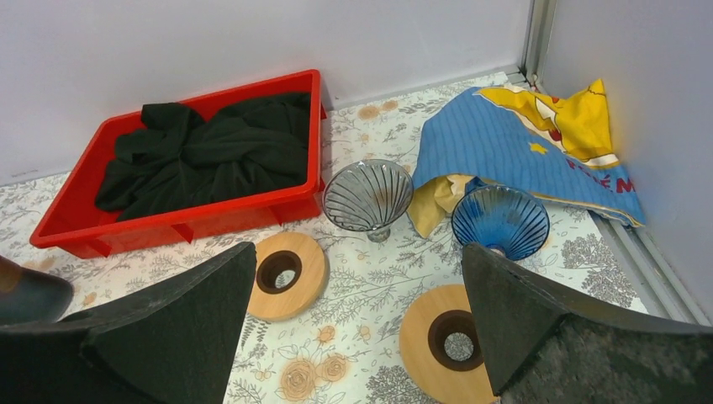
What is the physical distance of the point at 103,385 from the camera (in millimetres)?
63

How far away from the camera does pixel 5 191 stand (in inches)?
29.91

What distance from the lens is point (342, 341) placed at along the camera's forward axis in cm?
41.2

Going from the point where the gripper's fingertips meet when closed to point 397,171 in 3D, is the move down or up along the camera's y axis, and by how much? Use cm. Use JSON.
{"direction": "up", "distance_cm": 6.1}

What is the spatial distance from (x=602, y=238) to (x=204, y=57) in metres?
0.654

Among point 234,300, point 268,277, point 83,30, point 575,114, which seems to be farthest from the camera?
point 83,30

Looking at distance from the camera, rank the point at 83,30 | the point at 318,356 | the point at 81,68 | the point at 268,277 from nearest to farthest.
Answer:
the point at 318,356
the point at 268,277
the point at 83,30
the point at 81,68

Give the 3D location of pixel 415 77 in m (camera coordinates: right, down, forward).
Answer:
(0.105, -0.242, 0.684)

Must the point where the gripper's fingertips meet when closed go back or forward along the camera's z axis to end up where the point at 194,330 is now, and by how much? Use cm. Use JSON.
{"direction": "back", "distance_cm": 5.4}

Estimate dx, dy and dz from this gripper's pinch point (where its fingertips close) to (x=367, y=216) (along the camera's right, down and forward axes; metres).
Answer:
(0.011, -0.004, 0.339)

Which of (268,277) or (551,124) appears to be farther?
(551,124)

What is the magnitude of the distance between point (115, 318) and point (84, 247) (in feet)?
1.975

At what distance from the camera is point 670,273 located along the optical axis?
40.5 centimetres

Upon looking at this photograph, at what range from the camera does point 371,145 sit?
603 mm

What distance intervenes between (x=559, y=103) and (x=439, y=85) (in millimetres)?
219

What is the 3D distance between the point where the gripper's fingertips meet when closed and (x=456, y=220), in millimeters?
267

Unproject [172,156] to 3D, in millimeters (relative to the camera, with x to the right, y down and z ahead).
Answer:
(-318, -84, 615)

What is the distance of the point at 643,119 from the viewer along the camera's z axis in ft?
1.402

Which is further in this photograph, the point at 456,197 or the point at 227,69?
the point at 227,69

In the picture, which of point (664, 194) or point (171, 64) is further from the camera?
point (171, 64)

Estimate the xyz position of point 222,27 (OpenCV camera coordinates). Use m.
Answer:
(-0.224, -0.291, 0.587)

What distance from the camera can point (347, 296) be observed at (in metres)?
0.445

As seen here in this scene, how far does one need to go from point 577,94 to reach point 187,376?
0.594 meters

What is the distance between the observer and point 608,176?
1.576 ft

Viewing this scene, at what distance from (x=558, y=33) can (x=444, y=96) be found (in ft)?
0.652

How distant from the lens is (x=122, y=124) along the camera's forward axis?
2.238 feet

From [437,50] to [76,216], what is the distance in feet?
2.200
